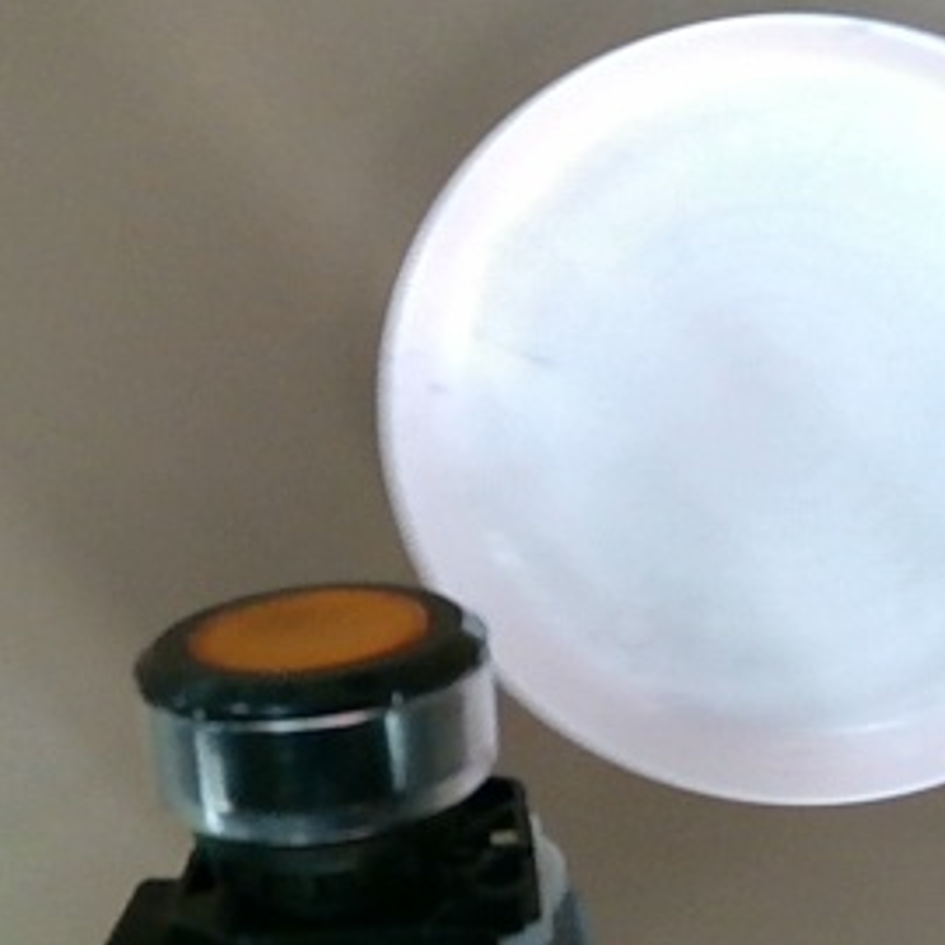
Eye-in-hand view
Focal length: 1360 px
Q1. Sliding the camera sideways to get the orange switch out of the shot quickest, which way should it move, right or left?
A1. right

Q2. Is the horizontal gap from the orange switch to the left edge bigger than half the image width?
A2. no

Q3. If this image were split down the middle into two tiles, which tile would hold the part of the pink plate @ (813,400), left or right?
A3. right

